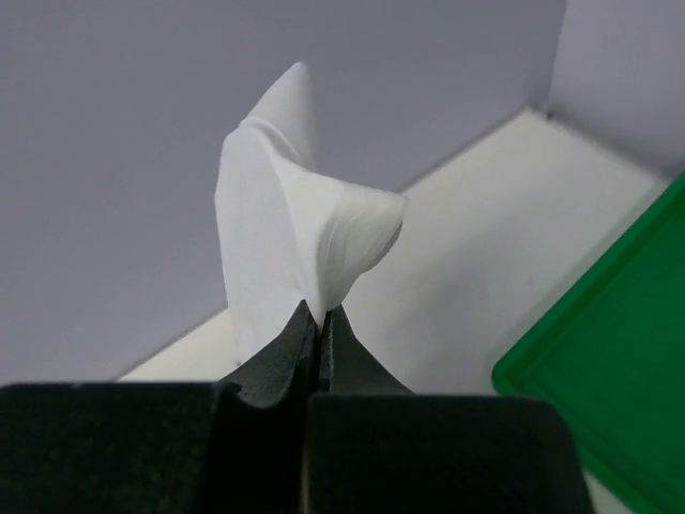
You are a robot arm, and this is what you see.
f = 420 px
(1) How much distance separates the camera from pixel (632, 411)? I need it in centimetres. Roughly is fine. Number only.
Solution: 39
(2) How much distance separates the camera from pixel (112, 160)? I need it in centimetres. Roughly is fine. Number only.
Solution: 34
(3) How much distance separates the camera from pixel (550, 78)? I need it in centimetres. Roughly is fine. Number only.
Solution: 60
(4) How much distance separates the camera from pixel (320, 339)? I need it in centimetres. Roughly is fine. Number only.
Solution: 11
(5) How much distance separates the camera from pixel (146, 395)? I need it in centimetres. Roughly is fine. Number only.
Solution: 3
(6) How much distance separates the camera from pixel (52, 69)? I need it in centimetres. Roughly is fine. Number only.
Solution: 28
